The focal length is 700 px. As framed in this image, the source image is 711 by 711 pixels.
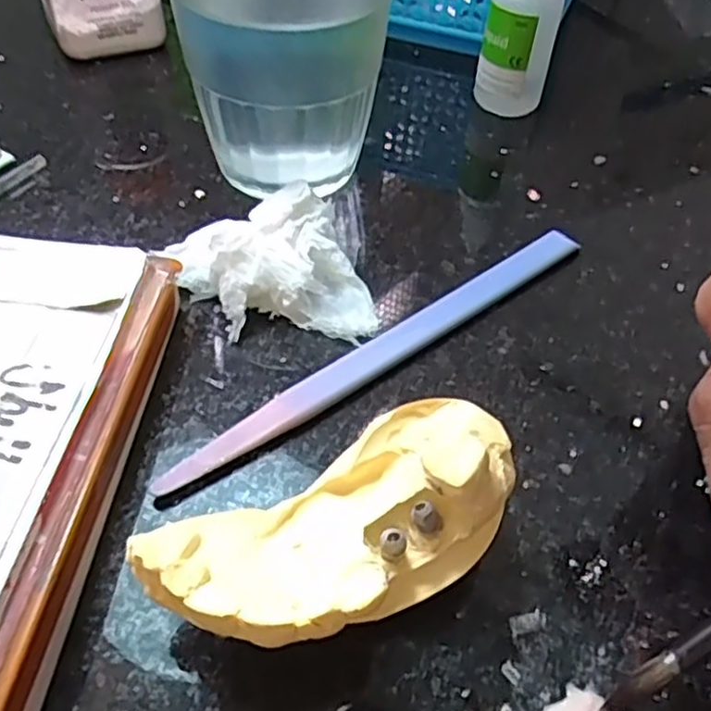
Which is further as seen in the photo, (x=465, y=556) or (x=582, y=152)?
(x=582, y=152)

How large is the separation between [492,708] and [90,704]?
0.236ft

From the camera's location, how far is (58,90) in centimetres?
26.0

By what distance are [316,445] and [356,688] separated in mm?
54

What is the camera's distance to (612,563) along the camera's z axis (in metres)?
0.146

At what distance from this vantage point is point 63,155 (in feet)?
0.764

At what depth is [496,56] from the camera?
0.805 ft

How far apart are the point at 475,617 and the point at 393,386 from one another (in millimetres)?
59

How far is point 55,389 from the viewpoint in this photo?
5.60 inches

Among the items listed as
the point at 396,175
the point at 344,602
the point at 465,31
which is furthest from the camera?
the point at 396,175

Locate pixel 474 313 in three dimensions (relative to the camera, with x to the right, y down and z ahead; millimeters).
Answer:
(32, -11, 189)

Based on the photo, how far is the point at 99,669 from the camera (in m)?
0.128

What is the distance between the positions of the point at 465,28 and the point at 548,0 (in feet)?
0.190

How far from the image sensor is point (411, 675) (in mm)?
129

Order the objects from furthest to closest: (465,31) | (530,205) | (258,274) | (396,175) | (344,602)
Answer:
(396,175)
(465,31)
(530,205)
(258,274)
(344,602)

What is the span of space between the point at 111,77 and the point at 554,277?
192mm

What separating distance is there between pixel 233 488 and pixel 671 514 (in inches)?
3.81

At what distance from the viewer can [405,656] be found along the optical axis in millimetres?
132

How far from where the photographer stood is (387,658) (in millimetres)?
131

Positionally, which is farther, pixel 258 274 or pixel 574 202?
pixel 574 202

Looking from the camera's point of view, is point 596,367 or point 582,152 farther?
point 582,152

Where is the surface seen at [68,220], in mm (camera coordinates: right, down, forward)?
(-86, -40, 211)

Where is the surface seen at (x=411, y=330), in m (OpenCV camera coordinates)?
(0.015, -0.007, 0.182)
